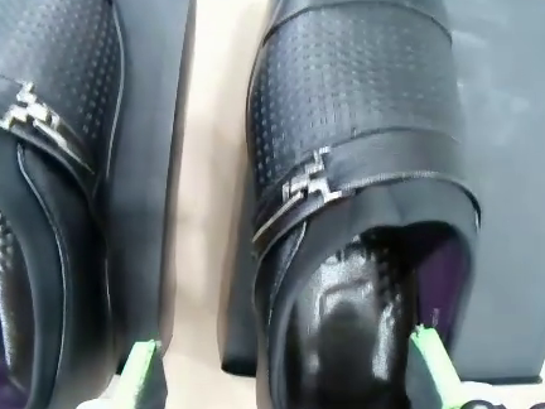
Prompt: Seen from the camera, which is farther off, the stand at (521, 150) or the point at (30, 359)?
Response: The stand at (521, 150)

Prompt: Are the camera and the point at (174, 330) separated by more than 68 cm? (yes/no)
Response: No

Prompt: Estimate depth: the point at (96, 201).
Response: 17.1 cm

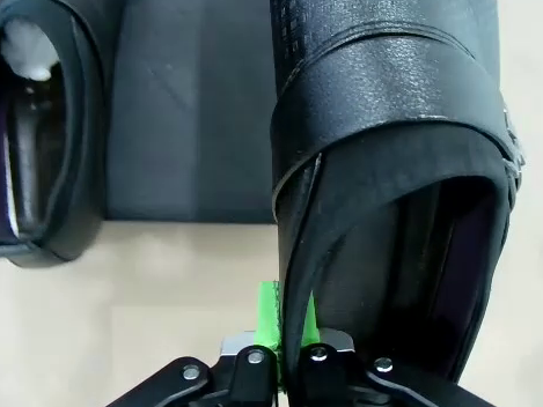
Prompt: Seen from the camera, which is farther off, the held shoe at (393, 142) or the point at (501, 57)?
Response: The point at (501, 57)

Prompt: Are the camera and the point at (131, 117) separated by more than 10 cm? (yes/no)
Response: Yes

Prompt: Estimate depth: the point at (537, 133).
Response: 40.4 cm

